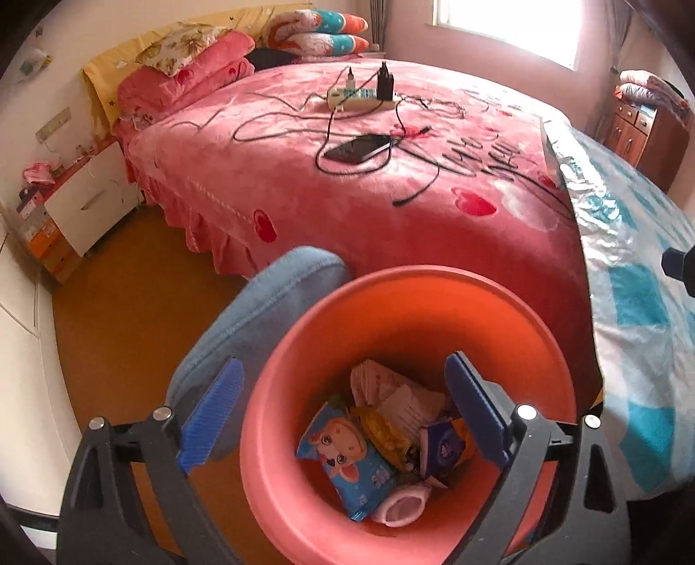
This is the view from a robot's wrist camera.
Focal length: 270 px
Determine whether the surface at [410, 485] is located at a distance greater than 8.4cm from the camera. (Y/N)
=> Y
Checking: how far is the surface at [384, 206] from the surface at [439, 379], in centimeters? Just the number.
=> 20.7
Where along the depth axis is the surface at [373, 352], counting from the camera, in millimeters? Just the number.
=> 268
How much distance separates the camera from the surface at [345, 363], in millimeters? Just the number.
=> 249
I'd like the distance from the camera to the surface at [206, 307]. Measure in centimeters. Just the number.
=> 78.7
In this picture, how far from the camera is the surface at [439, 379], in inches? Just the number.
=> 11.0
